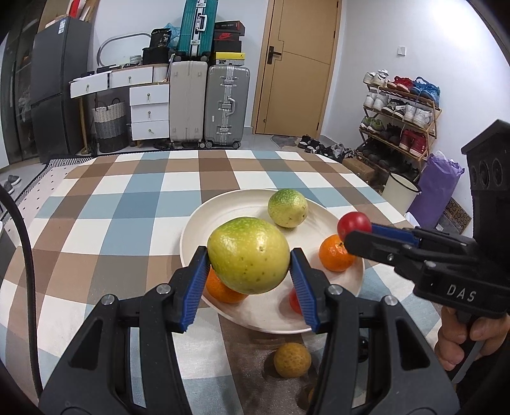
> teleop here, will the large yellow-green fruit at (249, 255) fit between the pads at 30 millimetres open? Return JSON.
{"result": false}
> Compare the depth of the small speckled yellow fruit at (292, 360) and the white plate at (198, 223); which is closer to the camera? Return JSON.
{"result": "small speckled yellow fruit"}
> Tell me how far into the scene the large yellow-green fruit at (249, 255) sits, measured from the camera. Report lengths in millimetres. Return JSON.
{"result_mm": 102}
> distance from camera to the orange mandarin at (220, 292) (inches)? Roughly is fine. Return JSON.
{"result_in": 7}
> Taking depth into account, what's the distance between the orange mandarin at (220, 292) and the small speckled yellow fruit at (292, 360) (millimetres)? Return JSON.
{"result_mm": 96}
